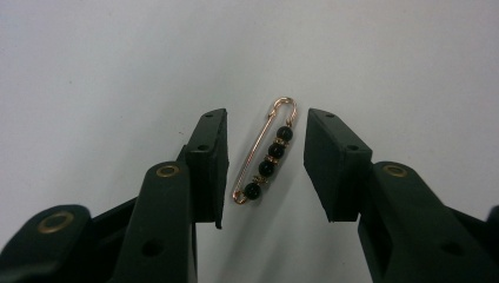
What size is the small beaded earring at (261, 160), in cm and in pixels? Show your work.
Real span ≈ 5.6 cm
Endpoints: (240, 203), (293, 100)
Apparent span = √((293 - 240)² + (203 - 100)²) = 116 px
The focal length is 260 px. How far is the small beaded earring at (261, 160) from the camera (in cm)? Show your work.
Depth = focal length · real span / apparent span = 260 · 5.6 / 116 = 12.6 cm
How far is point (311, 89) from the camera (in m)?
0.13
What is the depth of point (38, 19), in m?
0.14
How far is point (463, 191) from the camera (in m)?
0.12
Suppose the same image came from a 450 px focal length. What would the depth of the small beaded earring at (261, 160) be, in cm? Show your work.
Depth = focal length · real span / apparent span = 450 · 5.6 / 116 = 21.7 cm
